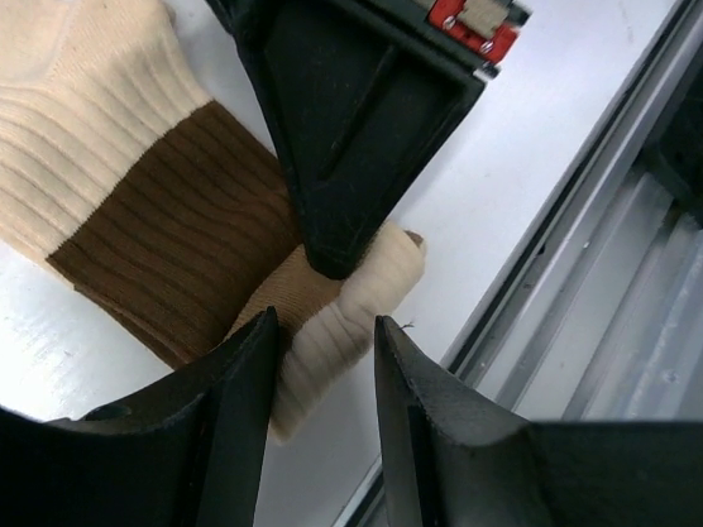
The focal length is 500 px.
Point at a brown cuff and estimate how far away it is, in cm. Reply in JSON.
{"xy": [196, 225], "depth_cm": 16.6}
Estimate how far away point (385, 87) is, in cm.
13.1
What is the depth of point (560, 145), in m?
0.237
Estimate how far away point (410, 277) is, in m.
0.172
